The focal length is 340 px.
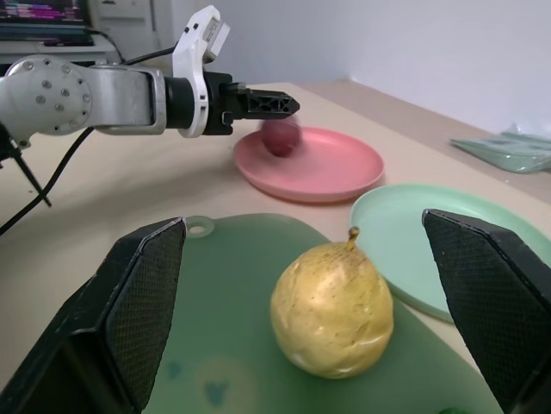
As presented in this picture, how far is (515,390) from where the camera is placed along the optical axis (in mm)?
65

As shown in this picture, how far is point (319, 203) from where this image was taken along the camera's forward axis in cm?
37.7

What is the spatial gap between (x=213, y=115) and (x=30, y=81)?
147mm

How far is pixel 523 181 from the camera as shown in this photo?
46.8cm

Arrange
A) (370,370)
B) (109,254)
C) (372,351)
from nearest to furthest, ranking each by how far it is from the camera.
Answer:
1. (109,254)
2. (372,351)
3. (370,370)

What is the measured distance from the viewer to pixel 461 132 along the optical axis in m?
0.619

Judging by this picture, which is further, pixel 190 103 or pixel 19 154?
pixel 190 103

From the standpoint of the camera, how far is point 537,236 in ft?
1.046

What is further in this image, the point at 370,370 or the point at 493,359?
the point at 370,370

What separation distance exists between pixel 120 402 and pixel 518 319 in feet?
0.250

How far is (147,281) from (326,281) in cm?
12.2

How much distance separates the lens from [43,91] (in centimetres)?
24.3

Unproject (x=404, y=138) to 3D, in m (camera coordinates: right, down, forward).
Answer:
(0.222, -0.114, 0.570)

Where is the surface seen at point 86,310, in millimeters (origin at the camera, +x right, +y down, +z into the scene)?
(-32, 18, 58)

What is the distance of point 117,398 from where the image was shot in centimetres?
6.2

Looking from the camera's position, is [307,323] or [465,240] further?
[307,323]

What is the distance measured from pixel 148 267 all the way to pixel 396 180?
41.4 centimetres

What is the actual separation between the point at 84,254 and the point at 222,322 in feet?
0.458

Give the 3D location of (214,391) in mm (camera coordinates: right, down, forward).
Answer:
(-34, 109, 199)

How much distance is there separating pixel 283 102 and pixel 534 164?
39.0 cm

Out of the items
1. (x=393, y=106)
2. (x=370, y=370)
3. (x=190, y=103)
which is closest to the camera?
(x=370, y=370)

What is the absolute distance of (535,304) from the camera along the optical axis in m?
0.060

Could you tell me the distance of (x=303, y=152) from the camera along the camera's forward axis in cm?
48.0
